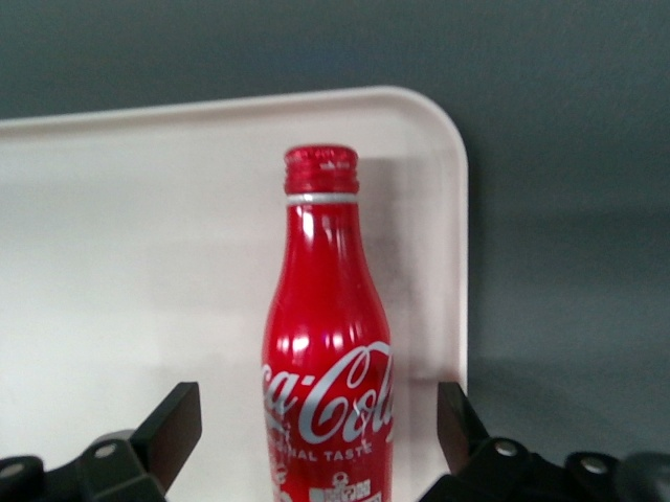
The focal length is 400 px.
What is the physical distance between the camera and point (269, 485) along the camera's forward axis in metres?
0.21

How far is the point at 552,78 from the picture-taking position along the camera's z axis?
17.3 cm

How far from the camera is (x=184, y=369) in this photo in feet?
0.70

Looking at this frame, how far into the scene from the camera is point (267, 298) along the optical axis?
0.20 metres

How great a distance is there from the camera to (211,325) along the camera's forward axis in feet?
0.68

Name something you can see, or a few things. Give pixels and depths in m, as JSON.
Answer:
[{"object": "glossy red contoured coke bottle", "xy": [327, 366], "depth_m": 0.145}]

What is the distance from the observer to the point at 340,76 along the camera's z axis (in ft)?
0.62

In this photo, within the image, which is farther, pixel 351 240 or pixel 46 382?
pixel 46 382

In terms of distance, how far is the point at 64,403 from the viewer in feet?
0.75

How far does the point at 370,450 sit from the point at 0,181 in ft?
0.81

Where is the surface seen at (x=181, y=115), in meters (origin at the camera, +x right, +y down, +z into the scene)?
(-0.079, -0.068, 0.201)

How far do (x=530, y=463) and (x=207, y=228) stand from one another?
170mm

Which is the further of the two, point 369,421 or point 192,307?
point 192,307

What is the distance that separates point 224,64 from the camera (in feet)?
0.65

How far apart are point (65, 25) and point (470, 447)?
0.894ft

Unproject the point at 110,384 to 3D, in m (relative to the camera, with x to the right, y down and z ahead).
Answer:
(-0.128, 0.074, 0.223)

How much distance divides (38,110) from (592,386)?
1.033 ft

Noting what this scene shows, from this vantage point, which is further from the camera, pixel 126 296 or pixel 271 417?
pixel 126 296
